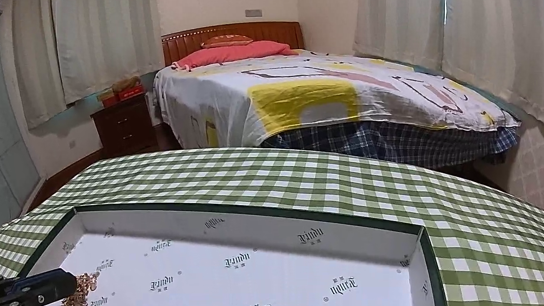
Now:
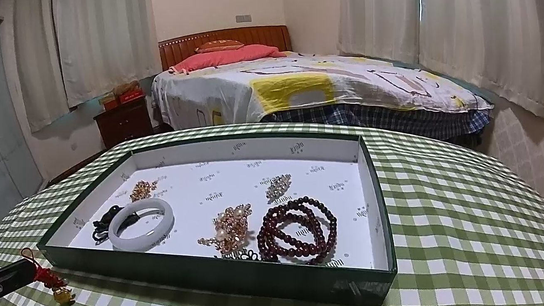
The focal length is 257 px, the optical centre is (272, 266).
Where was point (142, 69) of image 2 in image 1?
[144, 64]
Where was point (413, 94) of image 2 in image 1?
[445, 109]
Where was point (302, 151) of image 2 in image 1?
[319, 243]
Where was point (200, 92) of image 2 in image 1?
[195, 96]
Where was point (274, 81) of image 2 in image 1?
[281, 88]
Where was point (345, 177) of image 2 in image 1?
out of view
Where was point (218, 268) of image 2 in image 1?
out of view
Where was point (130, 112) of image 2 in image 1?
[129, 110]
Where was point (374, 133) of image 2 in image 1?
[415, 176]
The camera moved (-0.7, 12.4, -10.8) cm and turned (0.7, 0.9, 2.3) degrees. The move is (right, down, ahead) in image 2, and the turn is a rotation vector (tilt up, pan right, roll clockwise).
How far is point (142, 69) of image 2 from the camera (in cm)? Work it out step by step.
Match in image 1: (144, 64)
Lens distortion: too large to triangulate
Estimated depth ≈ 153.5 cm
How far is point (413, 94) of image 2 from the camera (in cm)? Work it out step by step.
Match in image 1: (445, 109)
Lens distortion: too large to triangulate
Estimated depth ≈ 65.2 cm
